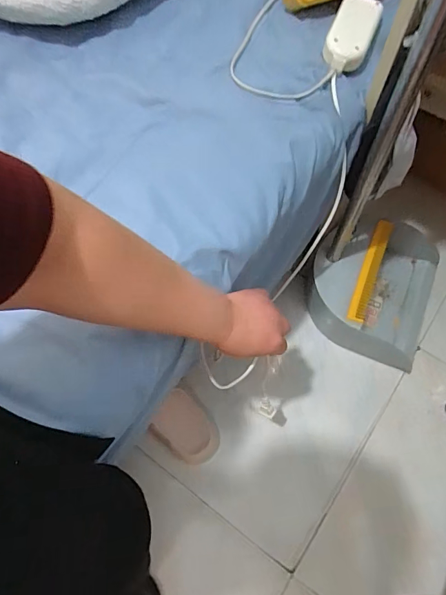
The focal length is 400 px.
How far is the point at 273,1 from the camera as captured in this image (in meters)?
0.62

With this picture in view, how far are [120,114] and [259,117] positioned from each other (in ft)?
0.63

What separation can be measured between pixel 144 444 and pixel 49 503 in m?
0.32

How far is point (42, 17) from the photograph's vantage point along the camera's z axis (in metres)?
0.59

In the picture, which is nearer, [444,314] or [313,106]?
[313,106]

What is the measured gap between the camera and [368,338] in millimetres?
822

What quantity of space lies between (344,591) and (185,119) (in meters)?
0.79

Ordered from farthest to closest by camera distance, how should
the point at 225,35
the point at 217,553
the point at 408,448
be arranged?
1. the point at 408,448
2. the point at 217,553
3. the point at 225,35

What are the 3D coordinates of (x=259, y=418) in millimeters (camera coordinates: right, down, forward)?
(71, 238, 781)

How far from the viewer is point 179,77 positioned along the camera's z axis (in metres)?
0.56

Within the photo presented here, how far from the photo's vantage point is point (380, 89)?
0.53 metres

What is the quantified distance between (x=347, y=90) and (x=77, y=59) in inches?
15.69

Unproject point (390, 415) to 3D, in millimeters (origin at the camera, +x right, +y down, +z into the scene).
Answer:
(336, 238, 798)

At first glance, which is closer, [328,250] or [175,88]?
[175,88]

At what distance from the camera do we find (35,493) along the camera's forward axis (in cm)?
42.1

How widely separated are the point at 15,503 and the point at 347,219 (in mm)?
619

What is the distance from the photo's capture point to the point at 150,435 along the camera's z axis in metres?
0.74

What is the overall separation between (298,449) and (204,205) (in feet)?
1.71

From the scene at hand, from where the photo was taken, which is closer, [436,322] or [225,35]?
[225,35]

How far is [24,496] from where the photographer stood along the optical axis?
1.365 feet

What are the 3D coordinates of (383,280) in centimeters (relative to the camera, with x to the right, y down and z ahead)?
(37.0, -4.0, 92.0)

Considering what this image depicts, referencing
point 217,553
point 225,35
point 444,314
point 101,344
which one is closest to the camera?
point 101,344

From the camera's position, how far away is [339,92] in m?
0.55
